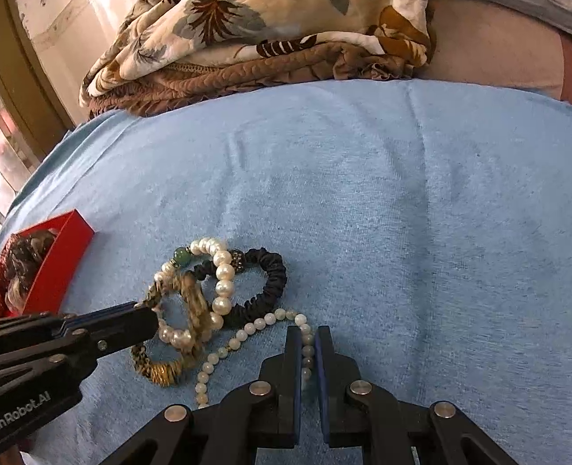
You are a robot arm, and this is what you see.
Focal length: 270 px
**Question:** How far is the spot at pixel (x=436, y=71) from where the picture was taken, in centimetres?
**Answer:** 30.3

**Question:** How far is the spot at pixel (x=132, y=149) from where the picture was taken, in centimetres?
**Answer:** 34.8

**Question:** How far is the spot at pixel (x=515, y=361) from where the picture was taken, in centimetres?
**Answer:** 7.9

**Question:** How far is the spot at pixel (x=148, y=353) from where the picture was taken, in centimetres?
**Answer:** 13.1

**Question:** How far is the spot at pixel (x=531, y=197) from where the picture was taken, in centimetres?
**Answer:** 13.2

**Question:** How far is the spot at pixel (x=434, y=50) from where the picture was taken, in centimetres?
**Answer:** 28.3

